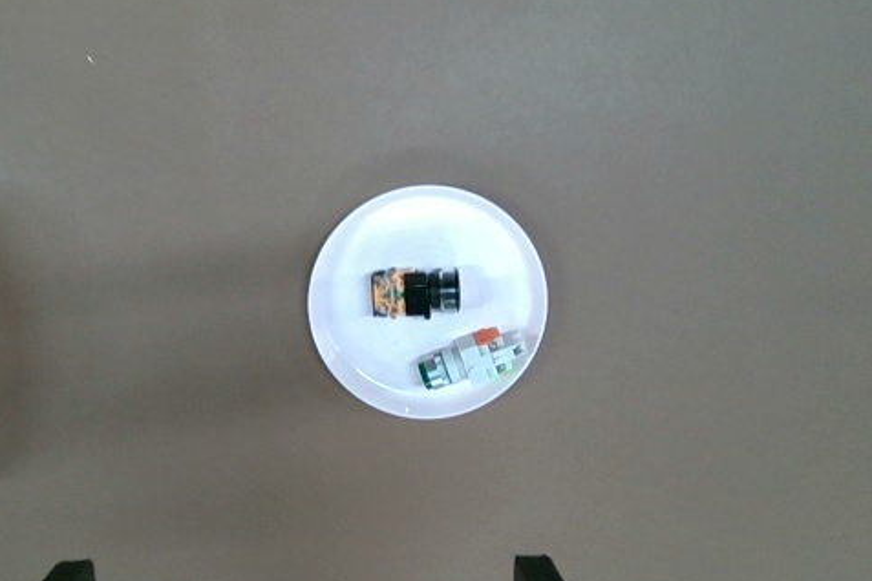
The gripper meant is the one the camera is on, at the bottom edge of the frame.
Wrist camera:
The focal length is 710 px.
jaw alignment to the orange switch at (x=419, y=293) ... right by 66 millimetres; up by 31 millimetres
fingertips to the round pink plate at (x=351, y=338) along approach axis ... 409 millimetres
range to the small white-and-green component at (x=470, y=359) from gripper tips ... 398 millimetres
